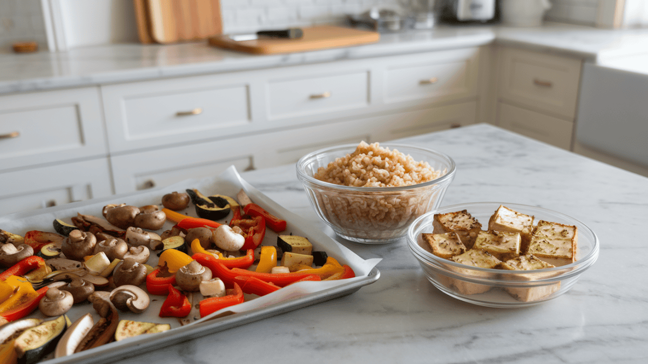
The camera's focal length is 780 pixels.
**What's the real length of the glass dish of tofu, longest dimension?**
roughly 7.5 inches

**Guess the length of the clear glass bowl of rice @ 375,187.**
roughly 6.6 inches

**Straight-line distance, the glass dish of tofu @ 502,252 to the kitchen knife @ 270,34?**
roughly 52.6 inches

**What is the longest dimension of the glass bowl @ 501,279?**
roughly 6.9 inches

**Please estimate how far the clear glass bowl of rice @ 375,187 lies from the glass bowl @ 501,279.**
roughly 7.1 inches

